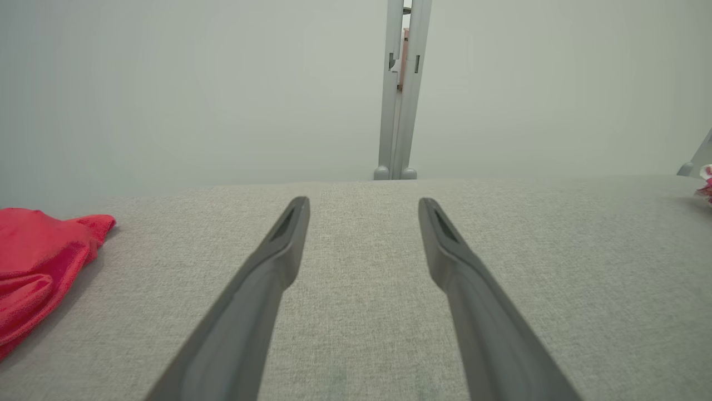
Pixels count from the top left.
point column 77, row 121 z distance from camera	22 inches.
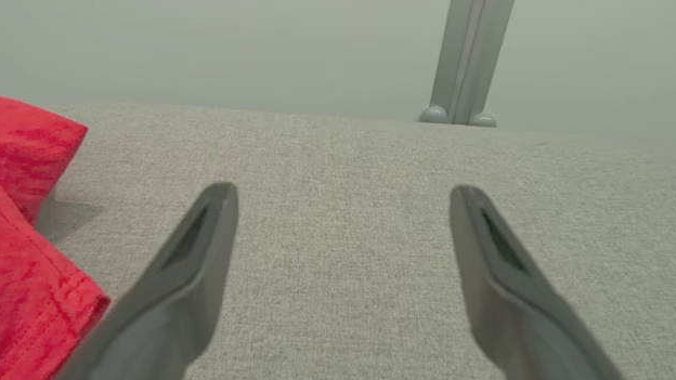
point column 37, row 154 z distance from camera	10 inches.
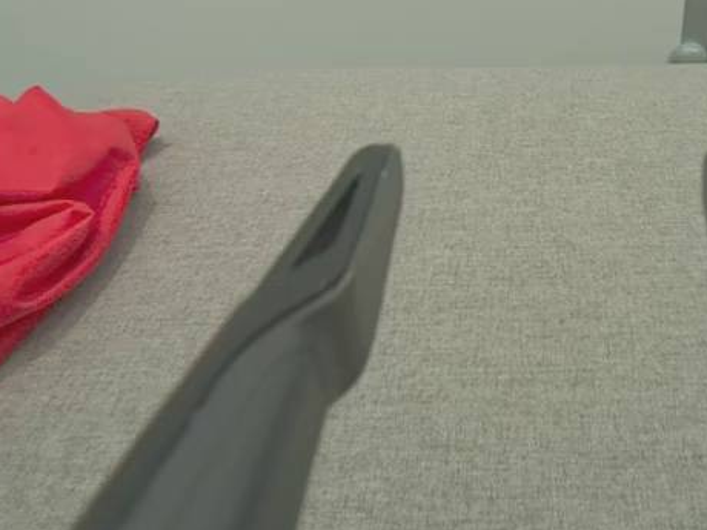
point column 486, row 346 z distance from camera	10 inches.
